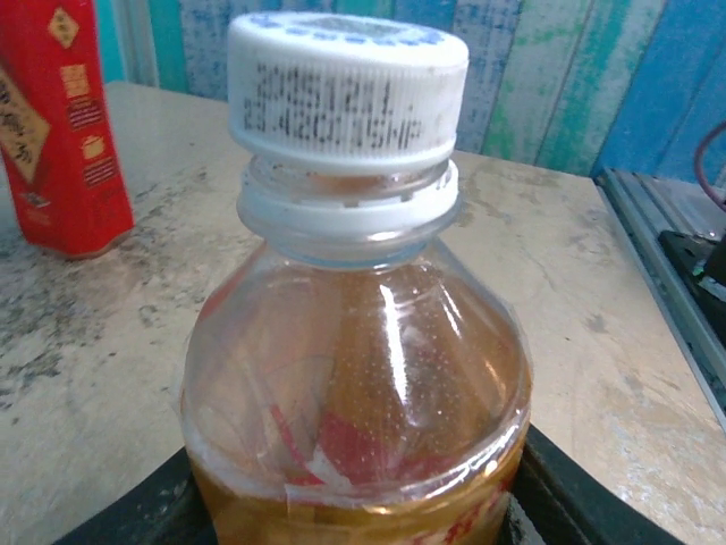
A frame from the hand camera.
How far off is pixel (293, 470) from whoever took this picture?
Estimated at 5.7 centimeters.

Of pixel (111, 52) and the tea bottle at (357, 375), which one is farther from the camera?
I'd go with pixel (111, 52).

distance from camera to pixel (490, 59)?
I'd say 59.5 centimeters.

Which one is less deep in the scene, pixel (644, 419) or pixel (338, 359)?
pixel (338, 359)

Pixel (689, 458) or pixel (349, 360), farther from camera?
Pixel (689, 458) is further.

